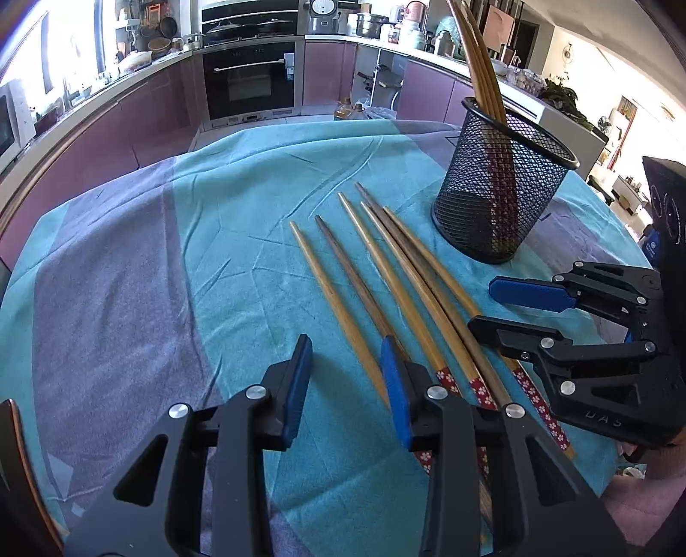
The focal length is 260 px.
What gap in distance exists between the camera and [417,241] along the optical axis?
17.2 centimetres

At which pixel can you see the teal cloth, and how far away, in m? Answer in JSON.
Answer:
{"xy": [239, 240], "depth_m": 0.160}

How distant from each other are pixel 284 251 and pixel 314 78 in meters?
2.289

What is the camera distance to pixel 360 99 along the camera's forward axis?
1.632m

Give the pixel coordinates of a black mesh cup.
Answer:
(502, 188)

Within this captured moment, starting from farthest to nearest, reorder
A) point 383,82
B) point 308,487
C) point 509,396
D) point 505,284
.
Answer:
point 383,82 > point 505,284 > point 509,396 > point 308,487

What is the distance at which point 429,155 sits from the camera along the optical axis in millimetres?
255

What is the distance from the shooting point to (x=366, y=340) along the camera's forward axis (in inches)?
5.12

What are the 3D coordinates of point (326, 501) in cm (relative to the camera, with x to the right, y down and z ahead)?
(-0.8, 9.5, 8.1)

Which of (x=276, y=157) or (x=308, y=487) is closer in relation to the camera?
(x=308, y=487)

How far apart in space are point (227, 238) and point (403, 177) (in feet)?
0.513

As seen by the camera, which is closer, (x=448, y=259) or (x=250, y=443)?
(x=250, y=443)

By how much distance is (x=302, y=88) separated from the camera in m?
1.792

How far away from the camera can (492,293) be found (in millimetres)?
152

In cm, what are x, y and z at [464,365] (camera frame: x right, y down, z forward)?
(6.2, 4.6, 12.1)

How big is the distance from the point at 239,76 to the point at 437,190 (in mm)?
2200

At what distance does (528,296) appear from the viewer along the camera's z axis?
13.3cm

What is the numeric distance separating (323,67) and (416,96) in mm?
1203

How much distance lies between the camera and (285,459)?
91mm
